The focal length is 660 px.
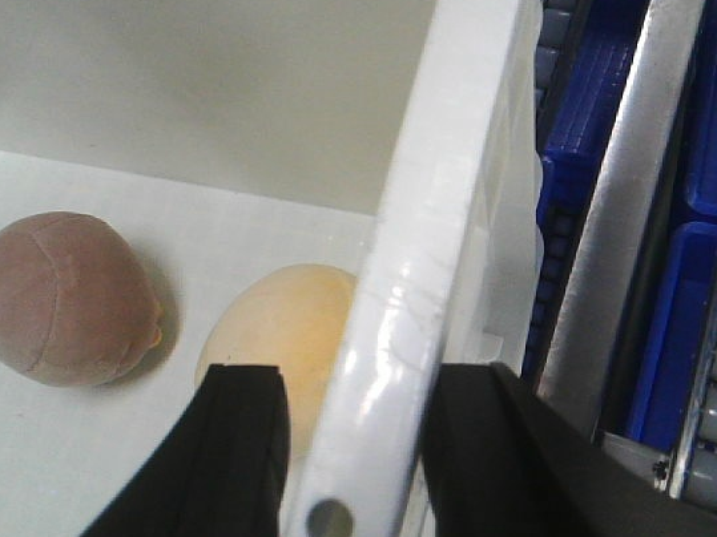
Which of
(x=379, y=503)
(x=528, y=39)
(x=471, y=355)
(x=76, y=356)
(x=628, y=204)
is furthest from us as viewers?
(x=628, y=204)

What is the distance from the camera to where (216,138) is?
323mm

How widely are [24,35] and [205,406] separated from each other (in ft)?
0.83

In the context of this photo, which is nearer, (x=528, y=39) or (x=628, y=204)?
(x=528, y=39)

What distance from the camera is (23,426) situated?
0.36 metres

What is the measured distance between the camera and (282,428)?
0.10 m

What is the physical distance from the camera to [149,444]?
0.34 meters

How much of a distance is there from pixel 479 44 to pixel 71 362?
0.809 feet

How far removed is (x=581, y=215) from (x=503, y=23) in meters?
0.32

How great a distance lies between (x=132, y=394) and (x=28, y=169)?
17.3cm

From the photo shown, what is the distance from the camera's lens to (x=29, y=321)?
0.939 ft

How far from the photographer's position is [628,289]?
400 mm

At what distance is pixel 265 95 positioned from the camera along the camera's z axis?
0.27m

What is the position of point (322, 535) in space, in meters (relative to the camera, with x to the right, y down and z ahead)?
(-0.005, 0.034, 0.087)

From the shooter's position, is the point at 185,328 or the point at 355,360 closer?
the point at 355,360

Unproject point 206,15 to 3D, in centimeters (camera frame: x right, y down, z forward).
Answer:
(-5.3, -8.9, 23.0)

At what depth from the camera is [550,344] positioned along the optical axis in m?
0.37

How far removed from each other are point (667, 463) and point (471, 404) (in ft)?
1.03

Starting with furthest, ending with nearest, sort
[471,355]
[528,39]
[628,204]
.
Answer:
[628,204]
[471,355]
[528,39]

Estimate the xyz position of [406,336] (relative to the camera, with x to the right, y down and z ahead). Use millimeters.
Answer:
(7, 10, 98)

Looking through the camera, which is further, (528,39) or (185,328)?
(185,328)

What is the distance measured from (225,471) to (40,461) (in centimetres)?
31.2

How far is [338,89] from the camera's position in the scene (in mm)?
251
